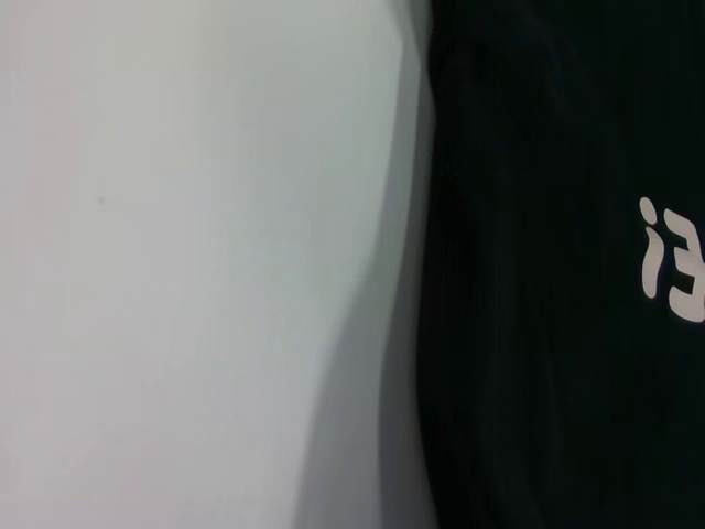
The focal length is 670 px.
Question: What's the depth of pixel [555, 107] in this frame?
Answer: roughly 267 mm

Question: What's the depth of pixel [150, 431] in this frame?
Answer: roughly 151 mm

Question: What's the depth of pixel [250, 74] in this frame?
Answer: roughly 191 mm

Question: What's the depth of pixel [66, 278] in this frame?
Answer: roughly 147 mm

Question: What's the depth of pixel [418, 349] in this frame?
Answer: roughly 210 mm

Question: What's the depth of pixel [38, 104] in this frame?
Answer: roughly 151 mm

